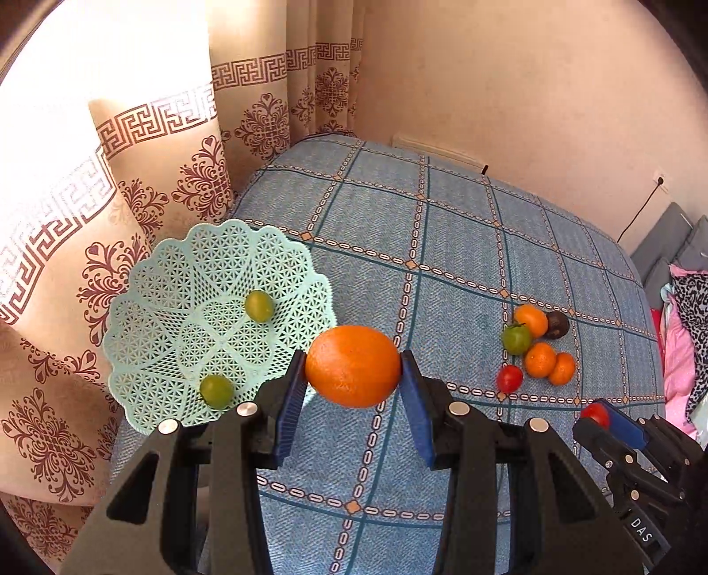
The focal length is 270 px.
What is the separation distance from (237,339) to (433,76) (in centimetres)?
103.8

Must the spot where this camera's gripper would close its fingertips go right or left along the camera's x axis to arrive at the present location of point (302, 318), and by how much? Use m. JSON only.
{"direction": "left", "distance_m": 0.043}

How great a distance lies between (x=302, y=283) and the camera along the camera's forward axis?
0.805 ft

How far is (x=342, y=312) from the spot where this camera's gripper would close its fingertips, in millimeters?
141

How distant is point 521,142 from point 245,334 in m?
1.160

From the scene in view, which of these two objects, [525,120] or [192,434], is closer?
[192,434]

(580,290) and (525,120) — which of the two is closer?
(580,290)

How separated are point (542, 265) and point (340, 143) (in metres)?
0.409

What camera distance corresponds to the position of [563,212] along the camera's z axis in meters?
0.440

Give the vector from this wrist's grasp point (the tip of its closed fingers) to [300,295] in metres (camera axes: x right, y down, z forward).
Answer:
(-0.046, -0.030, 0.117)

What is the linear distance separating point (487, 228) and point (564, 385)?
0.248 m

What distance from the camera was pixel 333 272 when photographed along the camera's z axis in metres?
0.295

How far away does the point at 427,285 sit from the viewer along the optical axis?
29.6 cm

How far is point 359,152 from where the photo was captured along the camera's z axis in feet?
1.464

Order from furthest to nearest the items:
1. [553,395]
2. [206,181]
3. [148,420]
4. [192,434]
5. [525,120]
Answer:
[525,120]
[206,181]
[553,395]
[148,420]
[192,434]

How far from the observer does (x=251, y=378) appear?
22.4cm

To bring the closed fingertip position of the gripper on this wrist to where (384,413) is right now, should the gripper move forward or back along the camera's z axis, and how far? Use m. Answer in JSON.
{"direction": "forward", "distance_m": 0.089}

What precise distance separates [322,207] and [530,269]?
0.997ft

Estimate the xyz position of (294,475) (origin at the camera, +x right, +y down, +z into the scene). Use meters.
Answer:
(-0.046, 0.151, 0.181)

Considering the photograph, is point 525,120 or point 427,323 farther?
point 525,120

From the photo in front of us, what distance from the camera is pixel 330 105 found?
0.607m

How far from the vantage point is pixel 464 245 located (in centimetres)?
33.6

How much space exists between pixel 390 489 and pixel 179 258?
29.7 cm

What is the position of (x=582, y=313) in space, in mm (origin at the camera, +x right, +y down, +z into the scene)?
(344, 35, 295)

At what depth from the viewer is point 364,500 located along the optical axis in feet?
0.578

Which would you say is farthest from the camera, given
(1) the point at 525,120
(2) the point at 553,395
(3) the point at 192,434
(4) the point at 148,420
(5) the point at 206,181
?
(1) the point at 525,120

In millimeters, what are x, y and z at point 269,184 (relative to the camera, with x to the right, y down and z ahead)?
(-118, -152, 361)
